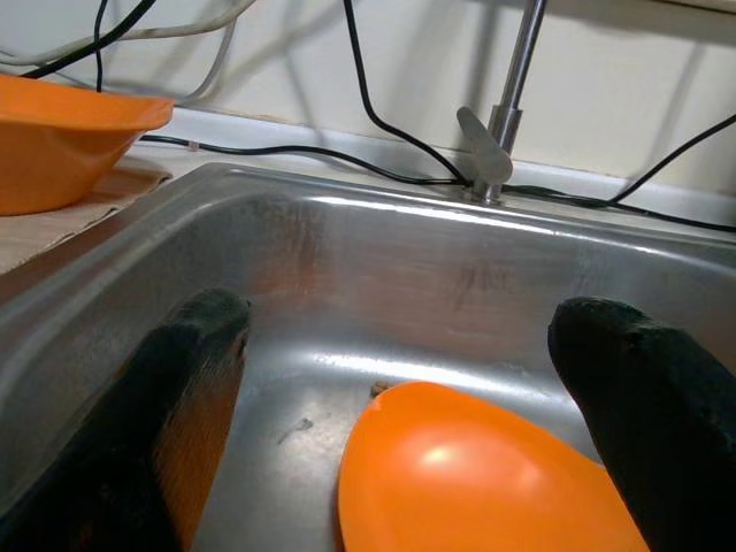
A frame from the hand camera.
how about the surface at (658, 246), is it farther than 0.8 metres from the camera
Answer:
no
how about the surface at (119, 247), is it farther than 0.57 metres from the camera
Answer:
no
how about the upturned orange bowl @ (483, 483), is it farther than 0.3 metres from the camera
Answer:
yes
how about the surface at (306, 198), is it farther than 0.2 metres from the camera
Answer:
yes
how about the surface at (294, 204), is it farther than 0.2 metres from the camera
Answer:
yes
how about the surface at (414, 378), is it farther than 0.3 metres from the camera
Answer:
yes
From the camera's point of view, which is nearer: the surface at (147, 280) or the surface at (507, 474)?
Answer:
The closer one is the surface at (147, 280).
